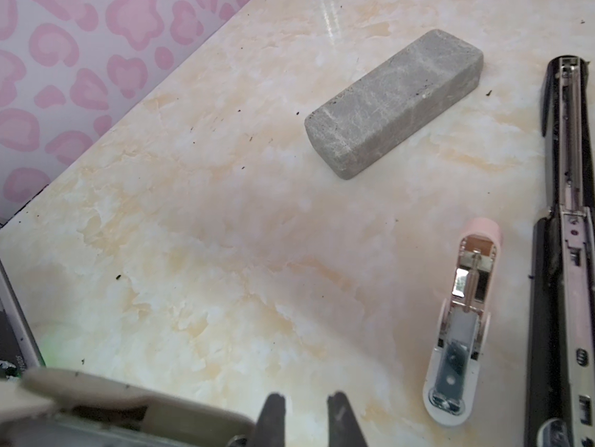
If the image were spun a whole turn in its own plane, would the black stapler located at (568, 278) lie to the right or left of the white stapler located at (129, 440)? right
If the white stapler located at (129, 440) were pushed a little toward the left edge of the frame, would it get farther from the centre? yes
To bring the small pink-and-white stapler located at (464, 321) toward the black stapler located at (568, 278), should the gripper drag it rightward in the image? yes
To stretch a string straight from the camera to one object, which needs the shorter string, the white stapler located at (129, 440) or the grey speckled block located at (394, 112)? the white stapler
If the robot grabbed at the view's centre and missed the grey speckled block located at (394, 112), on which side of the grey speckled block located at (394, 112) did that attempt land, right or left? left
